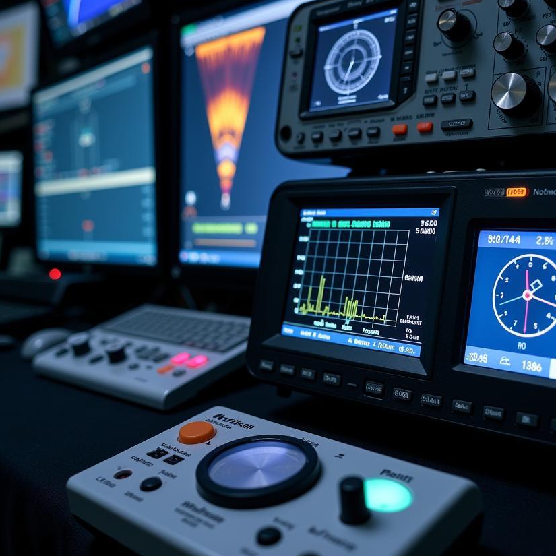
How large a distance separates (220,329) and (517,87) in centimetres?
54

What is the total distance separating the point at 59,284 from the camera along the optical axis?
1.29 m

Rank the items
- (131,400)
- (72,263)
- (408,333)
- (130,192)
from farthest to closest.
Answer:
(72,263) → (130,192) → (131,400) → (408,333)

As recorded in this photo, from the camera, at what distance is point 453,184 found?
494 mm

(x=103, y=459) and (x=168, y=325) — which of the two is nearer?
(x=103, y=459)

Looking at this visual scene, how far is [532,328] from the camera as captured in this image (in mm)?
445

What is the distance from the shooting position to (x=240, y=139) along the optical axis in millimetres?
958

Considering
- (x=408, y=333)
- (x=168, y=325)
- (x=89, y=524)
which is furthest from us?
(x=168, y=325)

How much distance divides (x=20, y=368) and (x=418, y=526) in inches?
30.9

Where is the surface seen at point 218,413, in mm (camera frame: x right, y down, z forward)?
(-55, 124, 533)

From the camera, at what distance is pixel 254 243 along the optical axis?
939mm

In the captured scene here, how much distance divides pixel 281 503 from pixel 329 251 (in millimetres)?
276

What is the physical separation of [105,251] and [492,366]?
1039mm

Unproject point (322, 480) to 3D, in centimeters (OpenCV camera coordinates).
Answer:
(3, 14, 40)

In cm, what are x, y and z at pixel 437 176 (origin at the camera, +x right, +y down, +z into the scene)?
(14, -9, 51)

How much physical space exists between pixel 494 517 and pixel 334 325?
220 mm

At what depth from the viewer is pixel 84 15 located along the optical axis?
1.52m

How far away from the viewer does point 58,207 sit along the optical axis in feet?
4.88

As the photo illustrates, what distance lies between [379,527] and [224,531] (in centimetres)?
9

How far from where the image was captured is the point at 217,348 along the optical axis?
0.78m

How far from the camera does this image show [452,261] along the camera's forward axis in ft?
1.60

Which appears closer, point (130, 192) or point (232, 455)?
point (232, 455)
